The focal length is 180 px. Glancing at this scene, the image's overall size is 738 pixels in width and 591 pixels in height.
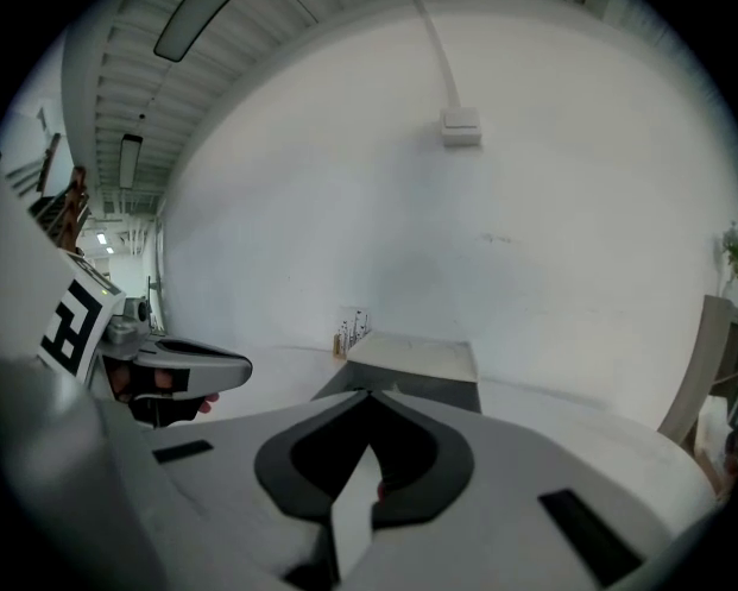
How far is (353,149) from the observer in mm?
415

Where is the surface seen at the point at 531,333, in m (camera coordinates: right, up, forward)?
(0.359, -0.081, 0.309)

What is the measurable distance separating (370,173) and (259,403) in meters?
0.575

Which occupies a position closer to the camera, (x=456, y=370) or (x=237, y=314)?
(x=456, y=370)

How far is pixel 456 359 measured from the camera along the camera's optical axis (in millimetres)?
313

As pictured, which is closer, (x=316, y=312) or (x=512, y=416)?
(x=512, y=416)

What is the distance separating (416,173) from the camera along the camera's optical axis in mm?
368

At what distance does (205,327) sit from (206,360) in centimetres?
127.8

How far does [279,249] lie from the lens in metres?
0.557

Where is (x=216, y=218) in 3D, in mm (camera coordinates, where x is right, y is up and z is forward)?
(-788, 409, 725)

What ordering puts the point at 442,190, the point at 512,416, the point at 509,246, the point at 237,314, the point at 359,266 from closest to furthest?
the point at 512,416 → the point at 509,246 → the point at 442,190 → the point at 359,266 → the point at 237,314

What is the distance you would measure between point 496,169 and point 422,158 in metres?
0.169

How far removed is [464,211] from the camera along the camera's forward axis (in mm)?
342

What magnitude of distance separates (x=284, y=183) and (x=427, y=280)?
21.83 inches

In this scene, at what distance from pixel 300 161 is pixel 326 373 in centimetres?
64.1

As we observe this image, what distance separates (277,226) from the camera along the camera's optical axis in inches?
21.65

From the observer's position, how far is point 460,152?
32.2cm

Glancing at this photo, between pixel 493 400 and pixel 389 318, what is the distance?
298 mm

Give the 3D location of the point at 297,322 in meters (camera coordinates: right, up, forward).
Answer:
(-0.235, -0.089, 0.561)

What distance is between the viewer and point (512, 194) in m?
0.294

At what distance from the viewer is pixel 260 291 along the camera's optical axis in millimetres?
622

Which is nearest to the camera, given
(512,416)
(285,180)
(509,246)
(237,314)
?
(512,416)
